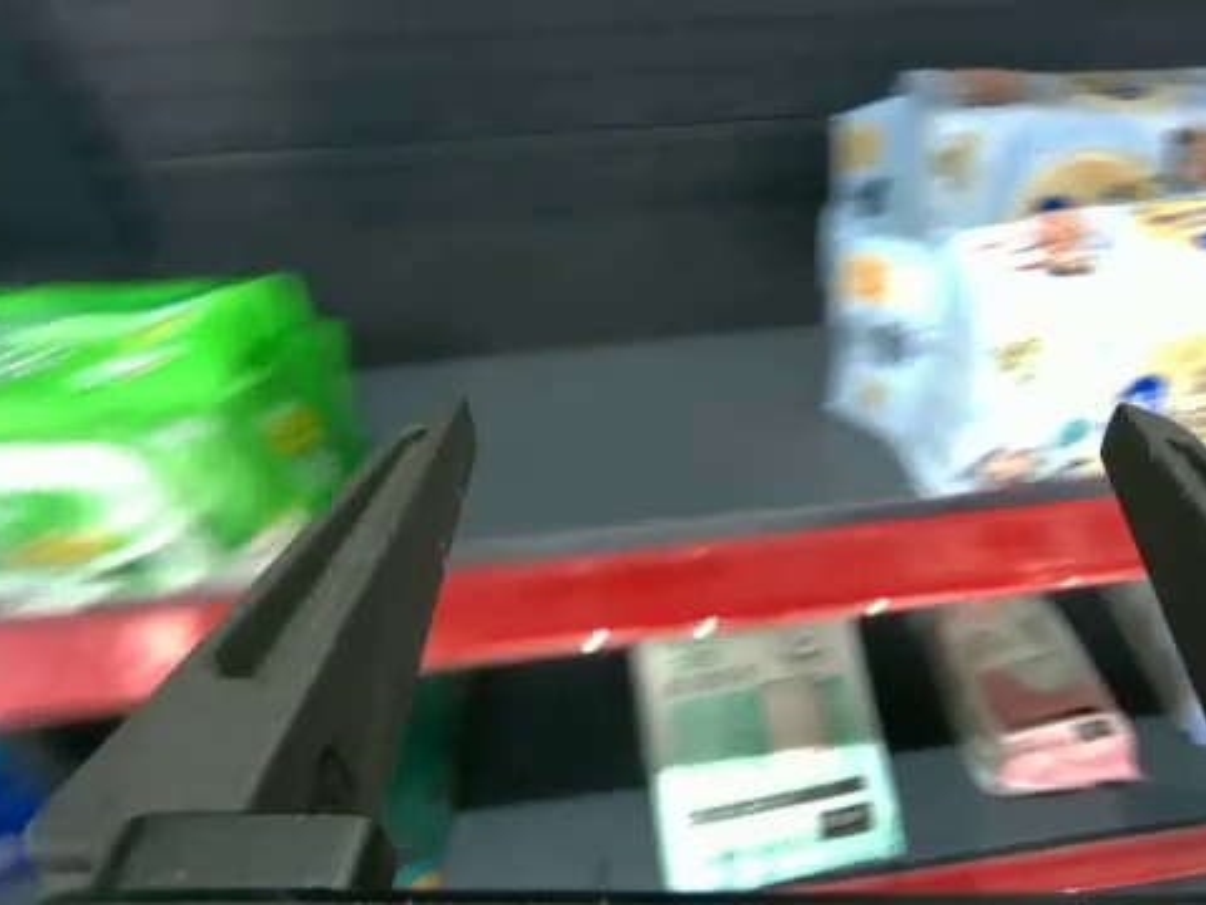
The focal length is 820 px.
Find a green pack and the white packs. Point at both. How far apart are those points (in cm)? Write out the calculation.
Green pack: pixel (119, 466), depth ≈ 28.4 cm
White packs: pixel (1187, 302), depth ≈ 27.6 cm
Gap across the image ≈ 37.2 cm
Depth gap = 28.4 - 27.6 = 0.8 cm
Distance = √(gap across the image² + depth gap²) = √(37.2² + 0.8²) = 37.2 cm
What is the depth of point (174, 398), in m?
0.271
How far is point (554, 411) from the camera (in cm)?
40.3
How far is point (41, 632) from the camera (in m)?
0.336
